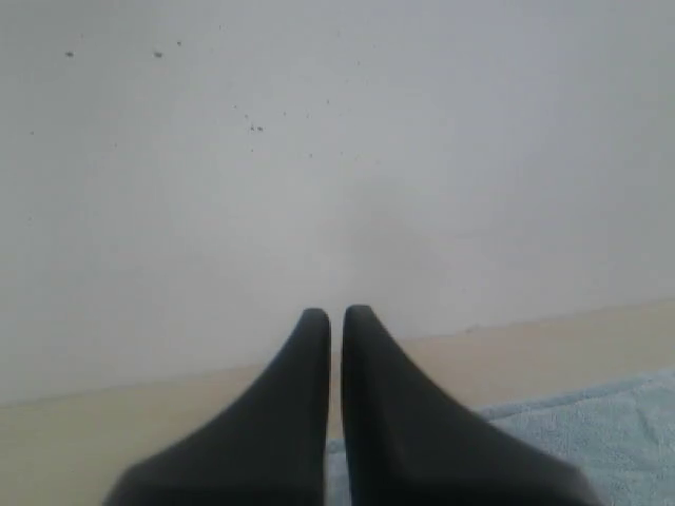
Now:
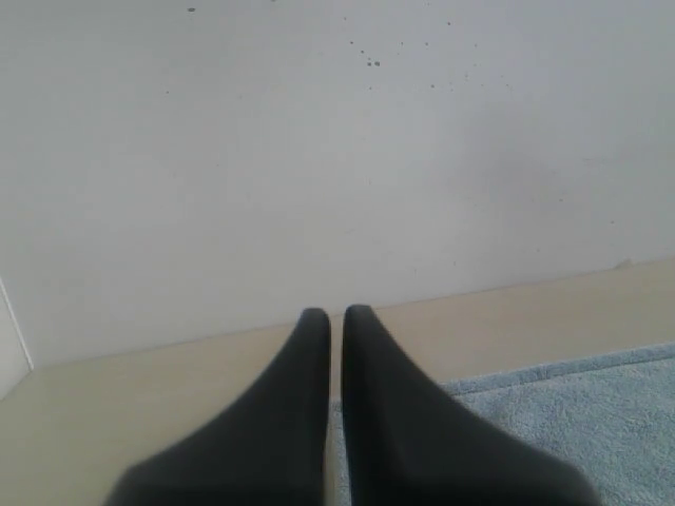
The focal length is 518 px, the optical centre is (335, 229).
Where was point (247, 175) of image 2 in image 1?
[116, 227]
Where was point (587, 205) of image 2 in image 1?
[444, 273]
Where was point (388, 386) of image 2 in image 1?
on the gripper
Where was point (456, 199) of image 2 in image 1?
[329, 262]
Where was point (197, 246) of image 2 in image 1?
[51, 299]
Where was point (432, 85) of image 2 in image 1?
[311, 155]
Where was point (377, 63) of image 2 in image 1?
[259, 129]
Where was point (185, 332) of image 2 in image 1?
[27, 396]
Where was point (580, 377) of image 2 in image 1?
hidden
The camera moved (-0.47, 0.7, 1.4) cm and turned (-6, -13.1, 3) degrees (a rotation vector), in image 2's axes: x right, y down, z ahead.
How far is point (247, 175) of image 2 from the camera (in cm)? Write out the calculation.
In image 1: (116, 227)
Lens distortion: small
Without the rotation = (116, 227) rotated by (6, 13.1, -3) degrees = (244, 182)
Disparity in y = 182 - 175 = 7 px, too small to triangulate
Depth by eye ≈ 65.7 cm
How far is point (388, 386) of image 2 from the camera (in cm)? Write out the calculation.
In image 1: it moves with the camera, so can't triangulate
Depth by eye ≈ 8.1 cm
